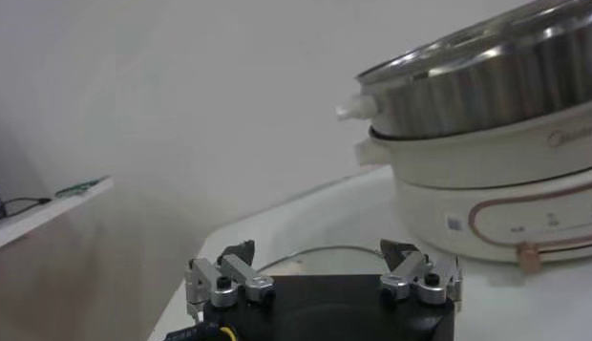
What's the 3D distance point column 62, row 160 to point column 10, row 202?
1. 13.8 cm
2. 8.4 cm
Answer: 1
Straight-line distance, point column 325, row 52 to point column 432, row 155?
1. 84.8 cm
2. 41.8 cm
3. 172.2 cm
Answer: 2
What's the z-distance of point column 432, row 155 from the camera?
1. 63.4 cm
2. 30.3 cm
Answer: 2
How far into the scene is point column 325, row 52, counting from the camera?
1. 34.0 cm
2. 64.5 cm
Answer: 2
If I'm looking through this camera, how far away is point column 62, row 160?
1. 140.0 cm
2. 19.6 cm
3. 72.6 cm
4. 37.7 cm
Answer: 3
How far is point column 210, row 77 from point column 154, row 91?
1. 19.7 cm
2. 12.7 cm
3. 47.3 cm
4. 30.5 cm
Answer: 2
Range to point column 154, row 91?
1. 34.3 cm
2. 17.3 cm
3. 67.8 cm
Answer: 3
